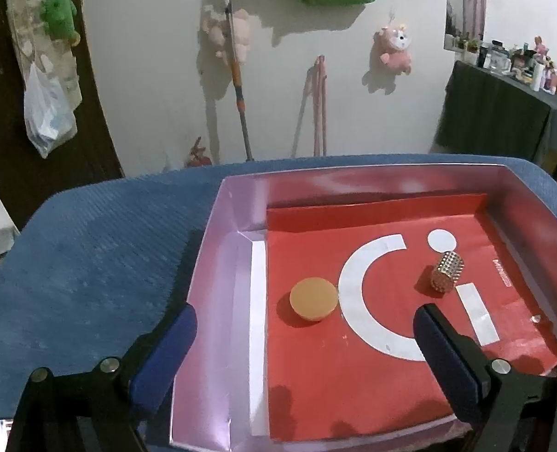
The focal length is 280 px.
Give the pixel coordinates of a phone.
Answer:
(0, 444)

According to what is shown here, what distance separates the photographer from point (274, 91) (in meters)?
1.227

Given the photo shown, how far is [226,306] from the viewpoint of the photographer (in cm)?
22.5

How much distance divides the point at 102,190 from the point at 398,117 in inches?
56.66

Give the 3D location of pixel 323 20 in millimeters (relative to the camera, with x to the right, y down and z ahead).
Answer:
(178, -913, 1012)

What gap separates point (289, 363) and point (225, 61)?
1.153 m

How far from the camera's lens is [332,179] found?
0.264 meters

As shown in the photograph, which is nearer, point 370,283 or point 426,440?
point 426,440

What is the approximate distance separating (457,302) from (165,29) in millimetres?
1361

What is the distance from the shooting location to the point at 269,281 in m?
0.252

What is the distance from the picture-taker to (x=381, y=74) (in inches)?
47.37

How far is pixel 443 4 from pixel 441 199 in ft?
4.713

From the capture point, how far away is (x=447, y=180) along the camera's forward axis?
26.2 centimetres

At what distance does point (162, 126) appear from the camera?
1262mm

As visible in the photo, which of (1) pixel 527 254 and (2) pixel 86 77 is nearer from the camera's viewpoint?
(1) pixel 527 254

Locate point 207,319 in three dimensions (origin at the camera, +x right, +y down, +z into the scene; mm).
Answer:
(-49, 63, 182)

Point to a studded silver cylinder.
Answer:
(446, 270)

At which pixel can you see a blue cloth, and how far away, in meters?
(99, 237), 0.321 meters

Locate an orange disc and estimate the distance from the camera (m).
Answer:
(313, 300), 0.215 m

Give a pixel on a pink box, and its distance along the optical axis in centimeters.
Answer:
[228, 228], 26.7 centimeters

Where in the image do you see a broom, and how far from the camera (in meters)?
(237, 76), 1.029 meters

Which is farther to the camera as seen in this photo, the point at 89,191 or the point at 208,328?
the point at 89,191

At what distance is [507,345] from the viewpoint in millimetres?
164
